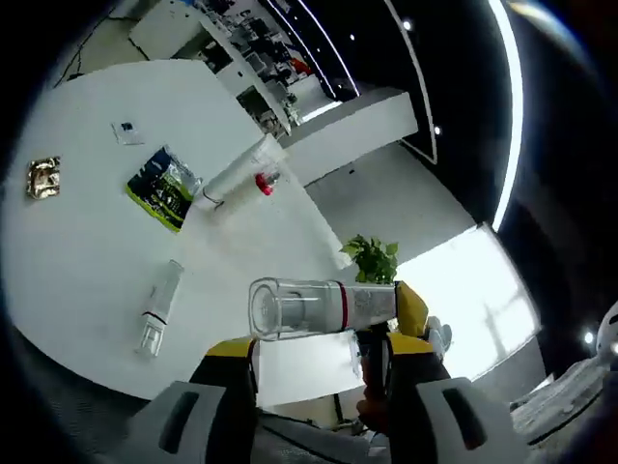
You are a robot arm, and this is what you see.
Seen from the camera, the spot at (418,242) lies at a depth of 2544 mm.
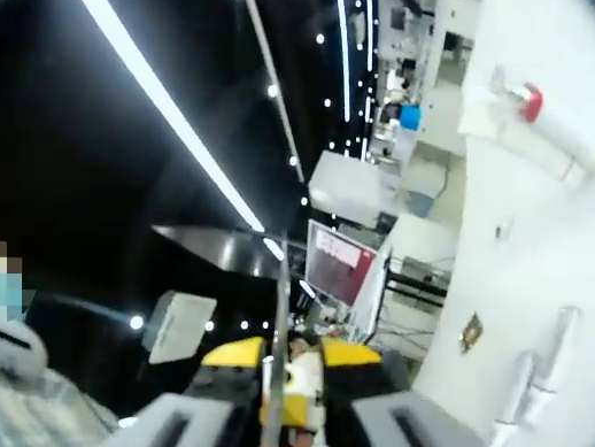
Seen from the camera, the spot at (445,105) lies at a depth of 2022 mm.
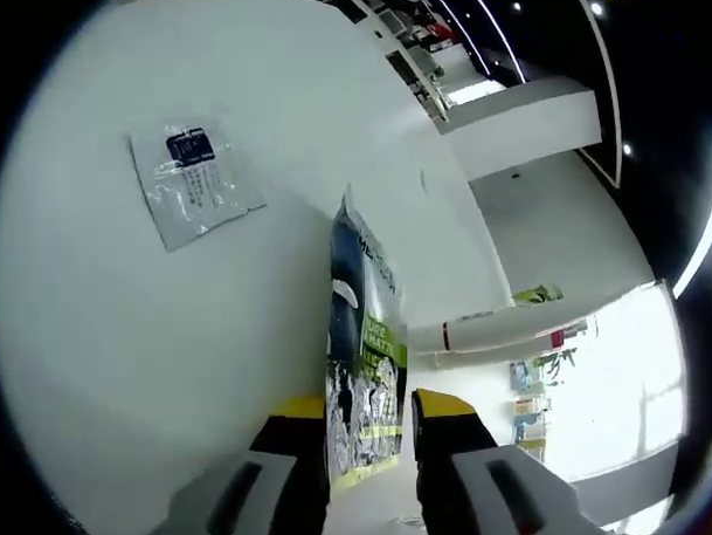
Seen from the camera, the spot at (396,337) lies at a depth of 166 mm.
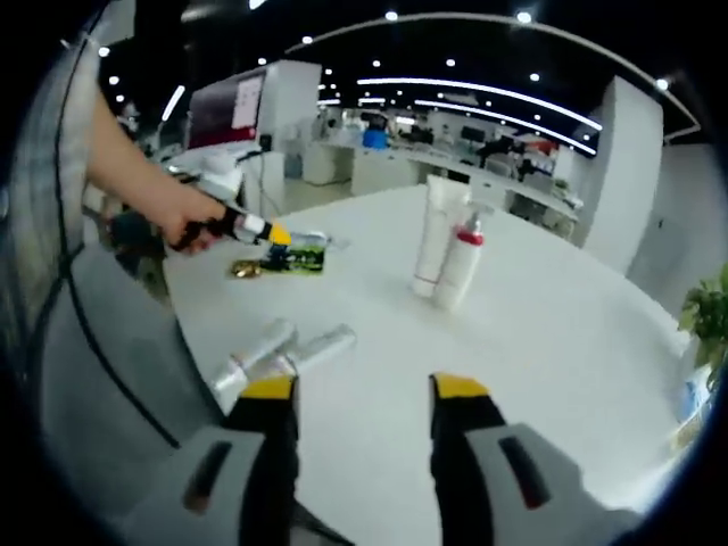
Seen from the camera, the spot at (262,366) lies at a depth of 220 mm.
